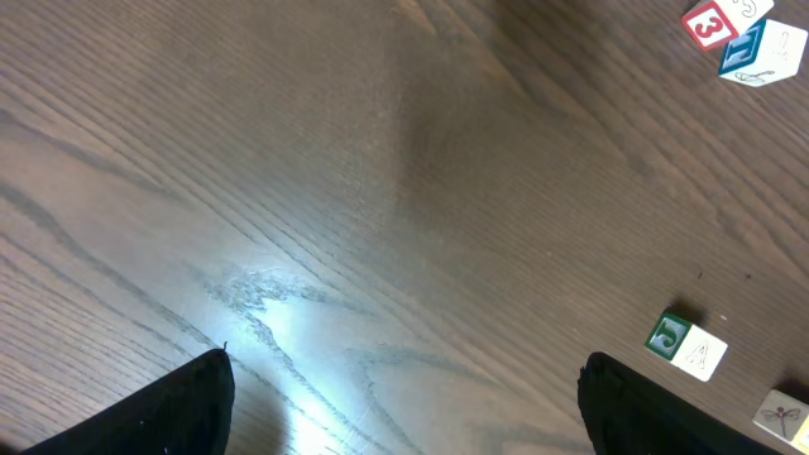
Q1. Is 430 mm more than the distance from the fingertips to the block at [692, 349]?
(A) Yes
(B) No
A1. A

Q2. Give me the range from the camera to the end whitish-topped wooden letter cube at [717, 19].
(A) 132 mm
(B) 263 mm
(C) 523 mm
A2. B

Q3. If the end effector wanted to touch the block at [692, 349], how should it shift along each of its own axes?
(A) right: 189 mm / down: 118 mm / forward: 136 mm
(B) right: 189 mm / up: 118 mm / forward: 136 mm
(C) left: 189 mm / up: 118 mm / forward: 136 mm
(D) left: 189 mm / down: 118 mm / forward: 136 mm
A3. A

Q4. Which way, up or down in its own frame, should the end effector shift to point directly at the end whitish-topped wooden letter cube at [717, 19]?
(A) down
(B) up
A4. B

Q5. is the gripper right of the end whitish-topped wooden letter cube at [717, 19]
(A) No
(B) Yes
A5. A

